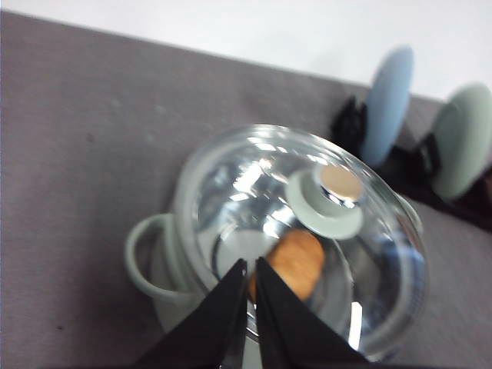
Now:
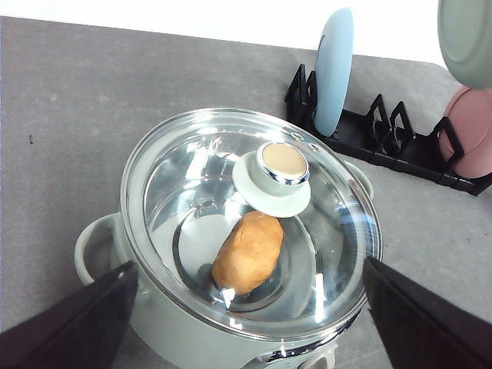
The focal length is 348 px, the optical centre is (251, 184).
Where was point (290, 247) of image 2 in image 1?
[327, 272]
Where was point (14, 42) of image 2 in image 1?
[85, 48]
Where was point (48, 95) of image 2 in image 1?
[109, 100]
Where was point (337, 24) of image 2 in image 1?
[395, 59]
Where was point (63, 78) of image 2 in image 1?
[126, 86]
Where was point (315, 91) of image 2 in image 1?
[366, 123]
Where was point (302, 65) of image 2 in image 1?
[355, 98]
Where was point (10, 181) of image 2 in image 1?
[67, 174]
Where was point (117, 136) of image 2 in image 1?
[168, 144]
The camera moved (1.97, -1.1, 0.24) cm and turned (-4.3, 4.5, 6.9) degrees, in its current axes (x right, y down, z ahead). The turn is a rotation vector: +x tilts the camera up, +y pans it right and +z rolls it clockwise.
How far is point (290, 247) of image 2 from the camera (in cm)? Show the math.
Match in image 1: (327, 272)
Lens distortion: small
With the camera's turn undone = (327, 272) rotated by (4.3, -4.5, -6.9) degrees = (306, 236)
Shift in x = 306 - 290 = 16 px
Pixels from centre = 306 - 251 = 55 px
Depth = (focal length * move right - pixels from centre * move ahead) / shift = (348 * 1.97 - 55 * 0.24) / 16 = (685.56 - 13.2) / 16 = 672.36 / 16 = 42.0 cm
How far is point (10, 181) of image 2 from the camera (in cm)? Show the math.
Match in image 1: (67, 174)
Lens distortion: small
With the camera's turn undone = (67, 174) rotated by (4.3, -4.5, -6.9) degrees = (28, 172)
Shift in x = 28 - 10 = 18 px
Pixels from centre = 28 - 251 = -223 px
Depth = (focal length * move right - pixels from centre * move ahead) / shift = (348 * 1.97 - (-223) * 0.24) / 18 = (685.56 - (-53.52)) / 18 = 739.08 / 18 = 41.1 cm
